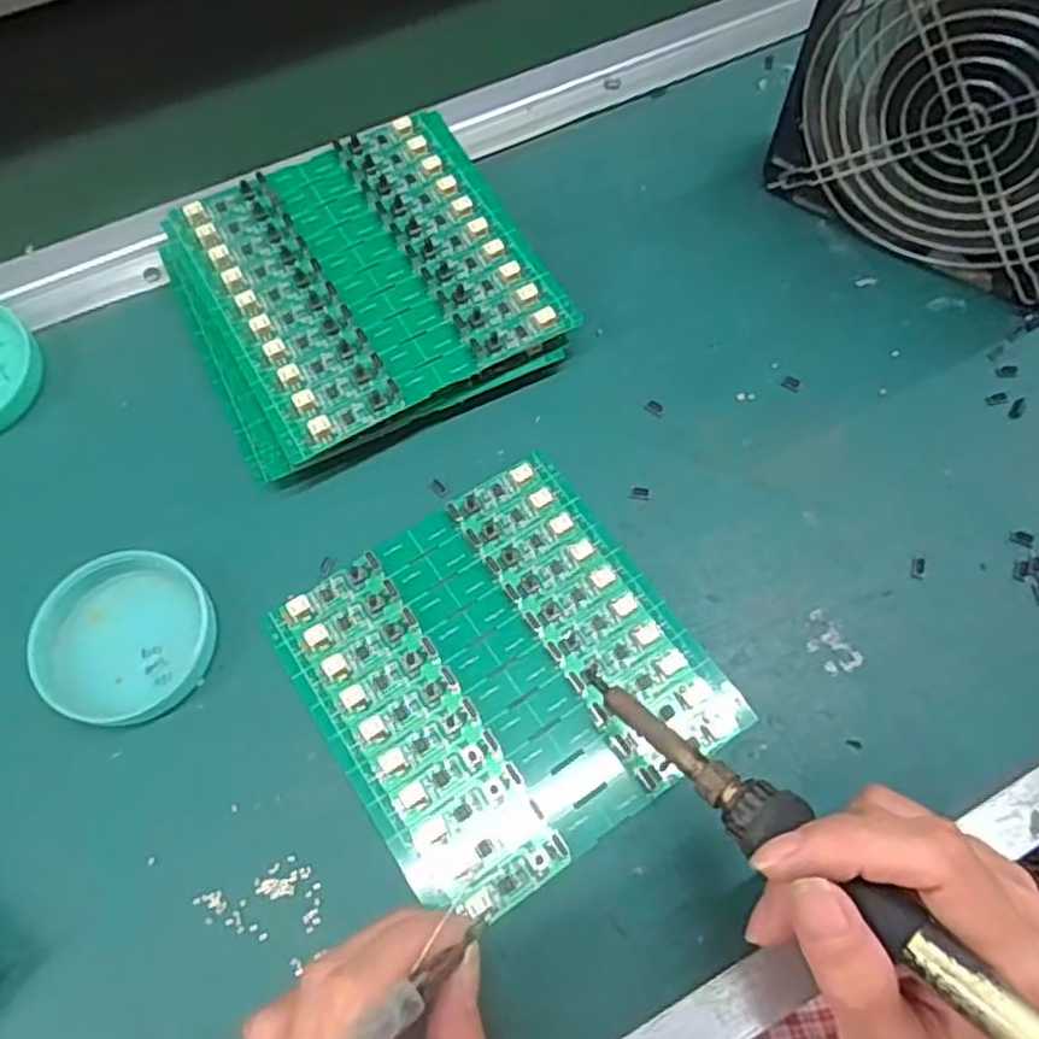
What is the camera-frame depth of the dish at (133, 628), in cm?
30.3
